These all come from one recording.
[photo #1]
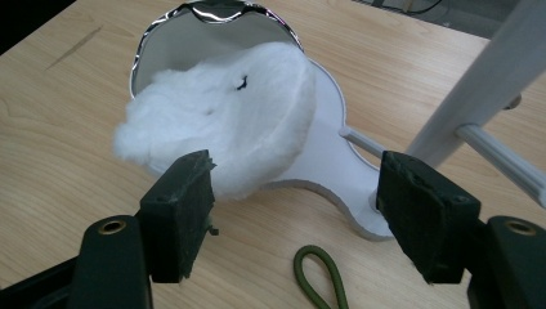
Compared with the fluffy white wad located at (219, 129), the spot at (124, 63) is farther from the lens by 0.178 metres.
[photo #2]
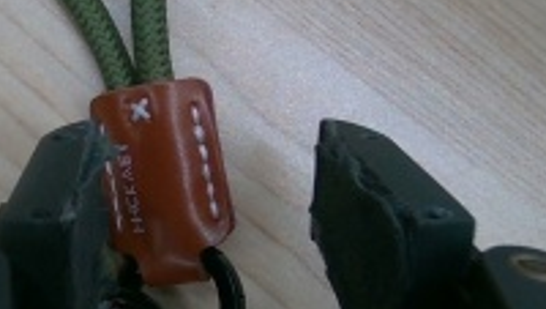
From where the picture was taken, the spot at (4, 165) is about 0.117 metres away.
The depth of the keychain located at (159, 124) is 0.110 metres.
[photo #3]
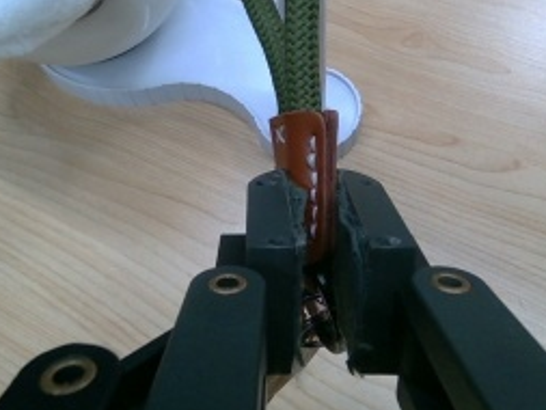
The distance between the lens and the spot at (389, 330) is 0.081 metres.
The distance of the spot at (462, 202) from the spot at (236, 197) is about 0.117 metres.
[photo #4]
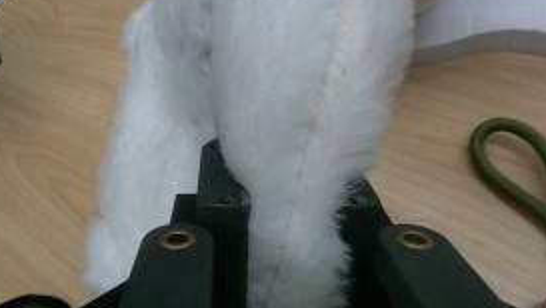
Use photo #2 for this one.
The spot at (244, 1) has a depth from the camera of 0.128 metres.
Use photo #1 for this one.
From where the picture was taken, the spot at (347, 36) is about 0.351 metres away.
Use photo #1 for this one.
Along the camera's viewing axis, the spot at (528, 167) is 0.092 metres out.
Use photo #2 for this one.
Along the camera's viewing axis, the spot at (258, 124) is 0.129 metres out.
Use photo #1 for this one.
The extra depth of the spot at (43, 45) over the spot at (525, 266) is 0.305 metres.
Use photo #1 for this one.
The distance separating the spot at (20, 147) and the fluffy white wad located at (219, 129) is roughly 0.261 metres.
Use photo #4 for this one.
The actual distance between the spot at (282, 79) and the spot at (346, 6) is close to 0.016 metres.
